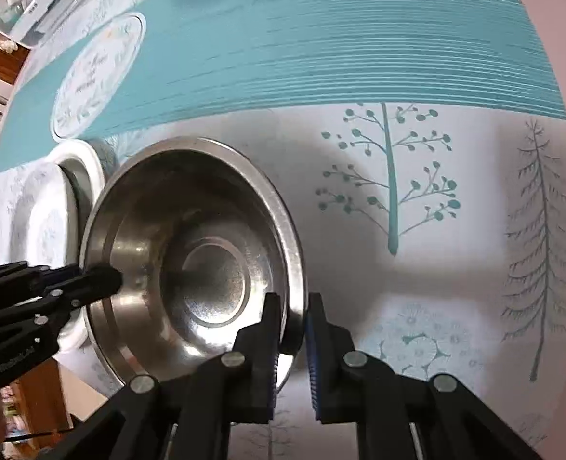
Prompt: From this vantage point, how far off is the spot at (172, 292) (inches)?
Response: 6.9 inches

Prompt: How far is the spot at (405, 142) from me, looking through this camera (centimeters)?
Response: 15.6 centimeters

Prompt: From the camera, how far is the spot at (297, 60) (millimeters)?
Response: 187 millimeters

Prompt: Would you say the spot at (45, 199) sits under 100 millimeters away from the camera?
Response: no

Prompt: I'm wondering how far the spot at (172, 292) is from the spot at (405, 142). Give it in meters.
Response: 0.169 meters

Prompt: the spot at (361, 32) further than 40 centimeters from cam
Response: no

